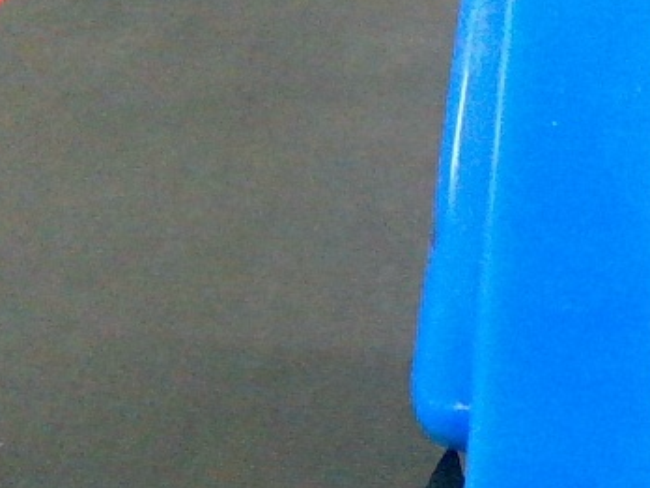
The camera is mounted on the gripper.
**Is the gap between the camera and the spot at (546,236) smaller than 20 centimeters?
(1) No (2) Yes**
(2) Yes

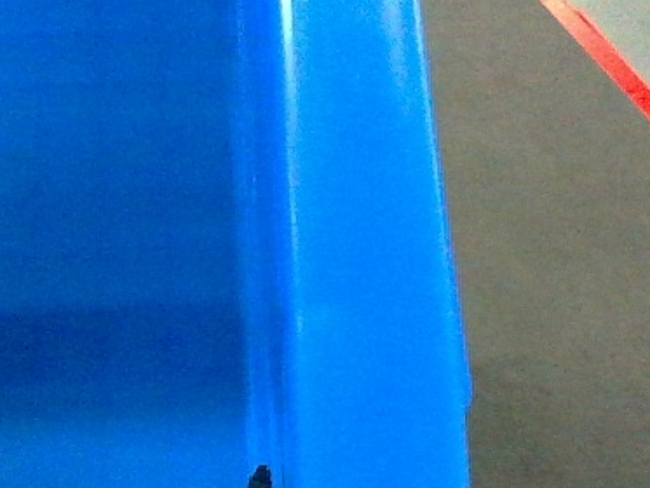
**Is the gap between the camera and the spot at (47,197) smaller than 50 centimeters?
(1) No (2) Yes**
(2) Yes

